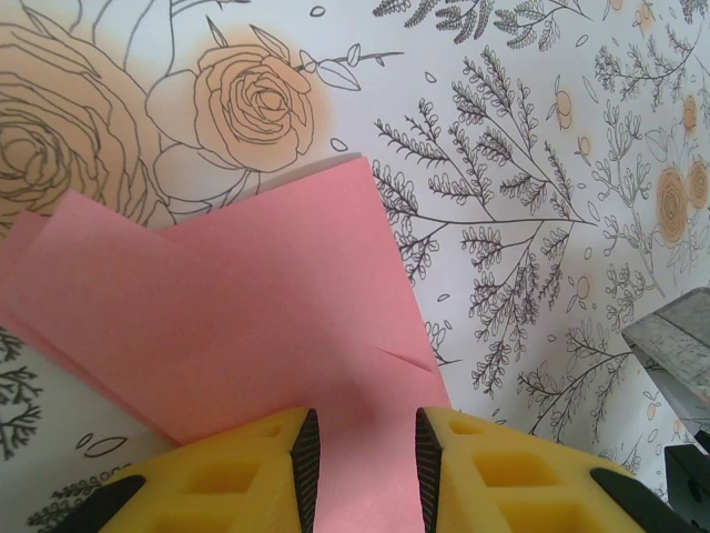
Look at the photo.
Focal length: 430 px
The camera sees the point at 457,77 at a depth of 12.5 centimetres.
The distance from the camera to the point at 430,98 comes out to 11.8 centimetres.
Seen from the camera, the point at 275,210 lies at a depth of 9.1 centimetres.
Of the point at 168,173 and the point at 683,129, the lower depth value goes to the point at 168,173.
